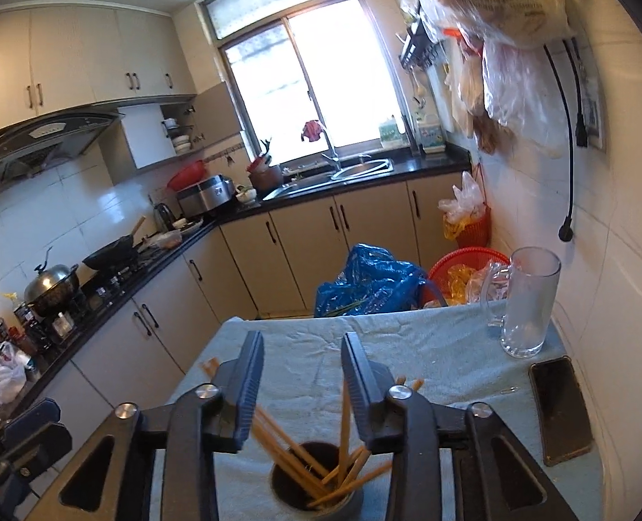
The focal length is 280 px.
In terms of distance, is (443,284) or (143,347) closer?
(443,284)

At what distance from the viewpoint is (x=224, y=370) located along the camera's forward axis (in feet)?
0.290

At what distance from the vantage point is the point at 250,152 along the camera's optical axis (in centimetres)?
190.4

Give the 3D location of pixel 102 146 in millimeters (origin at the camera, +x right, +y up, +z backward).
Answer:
(-1362, 740, -1228)

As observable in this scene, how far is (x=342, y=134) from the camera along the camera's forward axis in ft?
5.874

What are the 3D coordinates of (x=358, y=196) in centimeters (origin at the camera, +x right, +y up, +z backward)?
(18.8, 31.4, -133.6)

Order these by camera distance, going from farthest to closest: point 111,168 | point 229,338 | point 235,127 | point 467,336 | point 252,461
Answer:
point 235,127 → point 111,168 → point 229,338 → point 467,336 → point 252,461

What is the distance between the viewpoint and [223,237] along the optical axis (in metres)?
1.620

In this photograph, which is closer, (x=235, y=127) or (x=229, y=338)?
(x=229, y=338)

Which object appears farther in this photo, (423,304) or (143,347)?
(143,347)

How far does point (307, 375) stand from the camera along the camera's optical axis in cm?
43.8

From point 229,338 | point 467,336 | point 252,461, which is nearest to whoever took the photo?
point 252,461

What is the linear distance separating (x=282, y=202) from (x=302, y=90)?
3.100 ft

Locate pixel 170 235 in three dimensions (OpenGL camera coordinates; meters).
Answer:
(-0.799, 0.135, -1.315)

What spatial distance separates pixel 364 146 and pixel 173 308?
1.556m

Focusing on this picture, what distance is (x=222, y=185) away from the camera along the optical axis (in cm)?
160.1

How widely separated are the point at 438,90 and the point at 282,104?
1.118 meters

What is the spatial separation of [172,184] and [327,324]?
1.767m

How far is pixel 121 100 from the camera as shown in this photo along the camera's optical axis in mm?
1043

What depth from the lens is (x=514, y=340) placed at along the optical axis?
1.103 ft

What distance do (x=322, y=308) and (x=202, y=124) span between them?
1790 mm

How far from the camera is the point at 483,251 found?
2.531 feet

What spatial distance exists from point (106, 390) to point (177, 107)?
1.986m
